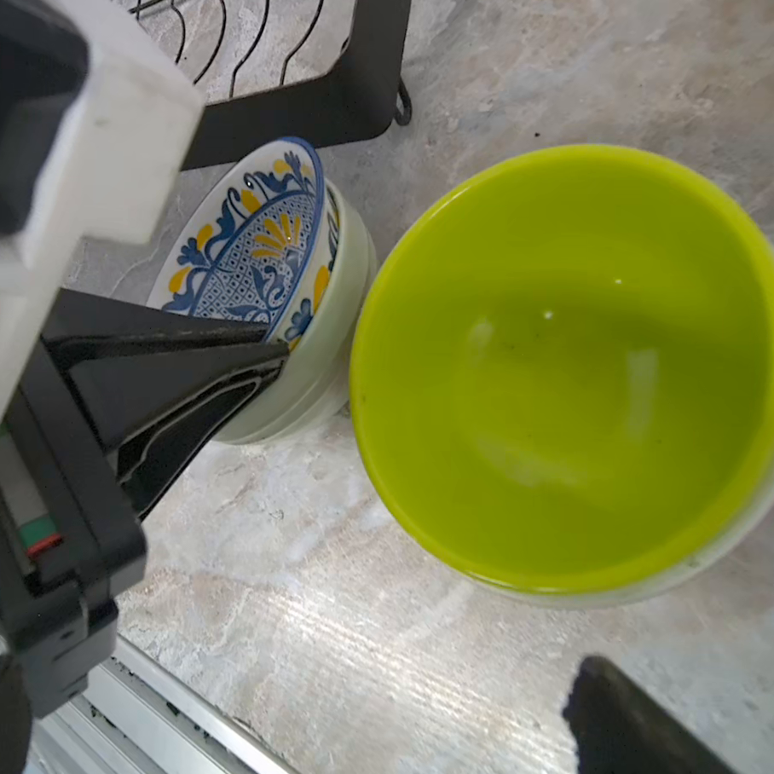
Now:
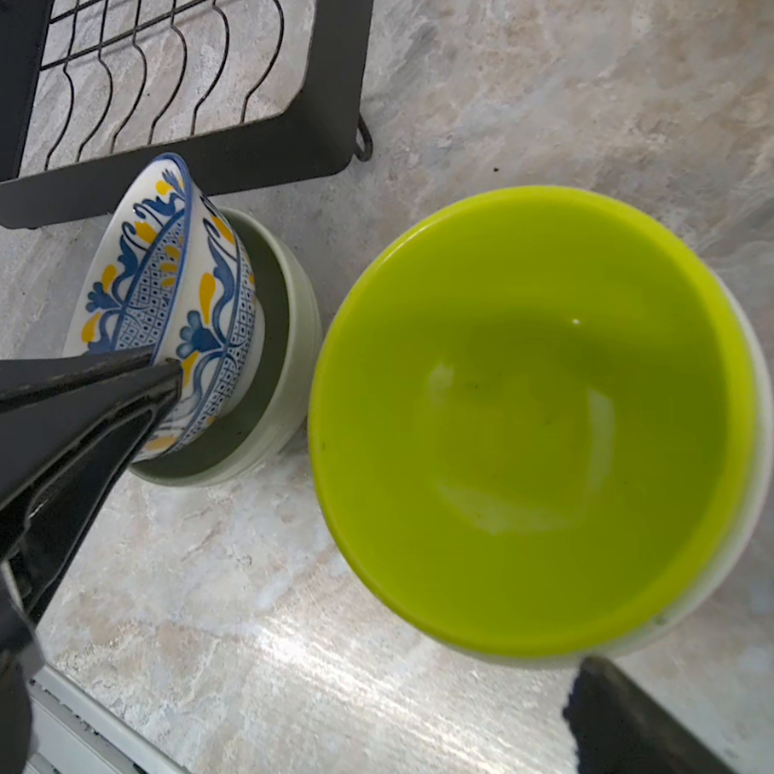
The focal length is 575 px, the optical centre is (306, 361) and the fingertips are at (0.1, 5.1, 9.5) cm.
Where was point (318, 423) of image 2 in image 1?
[358, 375]
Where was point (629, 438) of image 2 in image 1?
[666, 398]
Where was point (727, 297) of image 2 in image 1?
out of view
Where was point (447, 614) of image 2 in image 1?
[482, 556]
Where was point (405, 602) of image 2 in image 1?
[442, 544]
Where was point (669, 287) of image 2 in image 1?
[720, 249]
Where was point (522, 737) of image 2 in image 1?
[545, 685]
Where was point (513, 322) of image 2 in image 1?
[555, 282]
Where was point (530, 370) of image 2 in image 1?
[569, 330]
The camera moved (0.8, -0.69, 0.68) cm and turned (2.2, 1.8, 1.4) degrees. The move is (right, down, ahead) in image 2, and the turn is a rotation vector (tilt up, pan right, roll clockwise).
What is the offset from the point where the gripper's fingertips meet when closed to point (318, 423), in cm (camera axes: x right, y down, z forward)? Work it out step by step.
Match in image 1: (358, 375)
Lens distortion: small, but non-square pixels can throw off triangulation
Depth ≈ 18.5 cm
Right of the camera = (x − centre x) × depth ÷ focal length = (318 − 306) × 18.5 ÷ 575 = 0.4 cm
Down from the camera = (y − centre y) × depth ÷ focal length = (423 − 361) × 18.5 ÷ 575 = 2.0 cm
Offset = (right, down, depth) − fingertips = (0.4, 2.0, 18.5) − (0.1, 5.1, 9.5) = (0.3, -3.1, 9.0) cm
Between the fingers? no
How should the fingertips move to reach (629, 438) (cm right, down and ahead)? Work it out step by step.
Match in image 1: (666, 398)
Lens distortion: small, but non-square pixels can throw off triangulation
Depth ≈ 16.8 cm
Right of the camera ≈ 9.5 cm
Down from the camera ≈ 2.1 cm
Offset = (right, down, depth) − fingertips = (9.5, 2.1, 16.8) − (0.1, 5.1, 9.5) = (9.4, -3.0, 7.3) cm
Between the fingers? no
